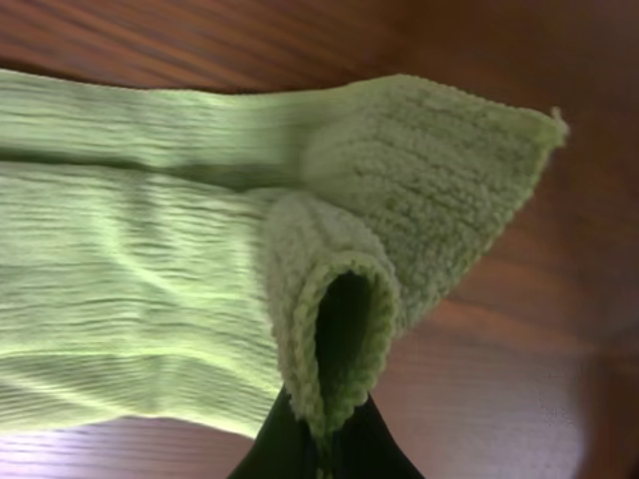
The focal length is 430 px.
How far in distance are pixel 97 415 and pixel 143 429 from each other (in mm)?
20

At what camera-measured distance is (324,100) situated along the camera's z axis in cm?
17.5

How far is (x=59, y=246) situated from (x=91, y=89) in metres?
0.06

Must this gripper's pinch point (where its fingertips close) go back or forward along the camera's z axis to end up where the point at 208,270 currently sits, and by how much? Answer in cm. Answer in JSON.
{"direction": "forward", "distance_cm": 7.5}

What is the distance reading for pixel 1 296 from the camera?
0.15 meters

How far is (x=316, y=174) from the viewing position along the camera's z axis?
169 millimetres

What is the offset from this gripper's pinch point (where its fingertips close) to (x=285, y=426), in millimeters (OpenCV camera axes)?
(-4, -6, -29)

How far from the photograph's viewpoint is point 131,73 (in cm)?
15.7

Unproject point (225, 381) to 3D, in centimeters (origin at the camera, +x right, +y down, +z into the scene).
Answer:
(-4.0, 6.0, 18.4)

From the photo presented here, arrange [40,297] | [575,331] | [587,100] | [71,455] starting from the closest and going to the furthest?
[40,297] < [71,455] < [587,100] < [575,331]

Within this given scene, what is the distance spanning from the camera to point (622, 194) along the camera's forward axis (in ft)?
0.78

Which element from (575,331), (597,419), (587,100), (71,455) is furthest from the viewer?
(597,419)

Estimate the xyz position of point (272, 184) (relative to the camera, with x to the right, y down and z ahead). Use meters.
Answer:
(-0.019, -0.023, 0.176)

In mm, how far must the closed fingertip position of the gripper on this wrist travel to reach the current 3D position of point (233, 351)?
94

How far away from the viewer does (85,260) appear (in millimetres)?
161

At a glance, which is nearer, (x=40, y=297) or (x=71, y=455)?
(x=40, y=297)

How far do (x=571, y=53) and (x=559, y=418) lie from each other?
20.5cm

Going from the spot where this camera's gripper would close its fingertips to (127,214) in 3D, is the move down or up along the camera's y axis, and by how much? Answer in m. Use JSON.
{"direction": "up", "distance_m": 0.044}

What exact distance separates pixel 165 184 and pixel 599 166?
0.717ft

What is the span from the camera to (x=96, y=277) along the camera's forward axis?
16.3cm

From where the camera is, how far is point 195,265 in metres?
0.17

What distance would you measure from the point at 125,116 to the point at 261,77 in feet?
0.18

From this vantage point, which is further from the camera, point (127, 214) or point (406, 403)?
point (406, 403)

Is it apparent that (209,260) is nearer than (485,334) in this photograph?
Yes

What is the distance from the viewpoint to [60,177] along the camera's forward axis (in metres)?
0.15

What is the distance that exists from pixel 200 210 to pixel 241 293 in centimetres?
3.7

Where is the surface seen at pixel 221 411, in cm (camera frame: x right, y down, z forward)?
(-4.2, 7.5, 18.7)
